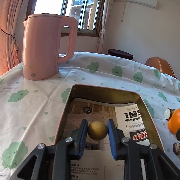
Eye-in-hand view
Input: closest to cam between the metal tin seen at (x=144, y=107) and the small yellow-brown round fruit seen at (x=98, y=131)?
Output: The small yellow-brown round fruit, by the look of it.
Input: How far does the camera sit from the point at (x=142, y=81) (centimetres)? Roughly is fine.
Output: That's 34 cm.
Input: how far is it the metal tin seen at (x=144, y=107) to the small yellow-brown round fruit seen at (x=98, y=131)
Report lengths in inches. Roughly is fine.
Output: Roughly 4 in.
